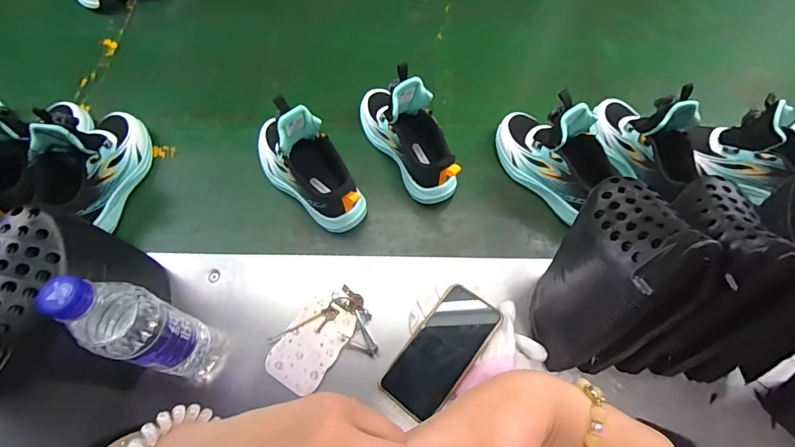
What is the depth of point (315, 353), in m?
0.511
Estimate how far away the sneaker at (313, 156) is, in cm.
58.4
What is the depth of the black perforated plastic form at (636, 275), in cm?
42.9
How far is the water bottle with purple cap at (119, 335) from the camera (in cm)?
41.2
